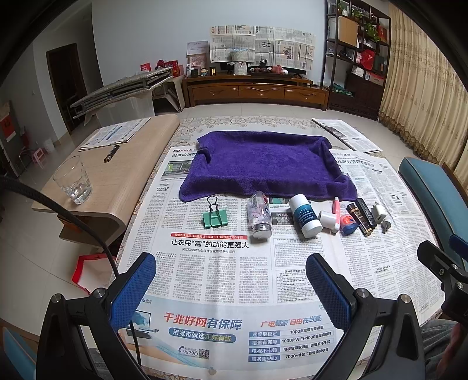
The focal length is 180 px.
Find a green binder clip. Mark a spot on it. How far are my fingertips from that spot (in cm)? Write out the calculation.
Where the fingertips would meet: pixel (230, 250), depth ≈ 13.1 cm
Green binder clip: pixel (216, 218), depth ≈ 30.7 cm
Ahead = object depth − fingertip depth = 30.7 − 13.1 = 17.6 cm
Right of the fingertips ≈ -2.4 cm
Down from the fingertips ≈ -0.9 cm
Distance = √(ahead² + right² + down²) = √(17.6² + (-2.4)² + (-0.9)²) = 17.8 cm
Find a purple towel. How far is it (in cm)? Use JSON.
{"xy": [283, 165], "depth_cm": 41.0}
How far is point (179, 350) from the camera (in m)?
0.174
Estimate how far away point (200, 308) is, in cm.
21.7
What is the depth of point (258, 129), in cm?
56.1
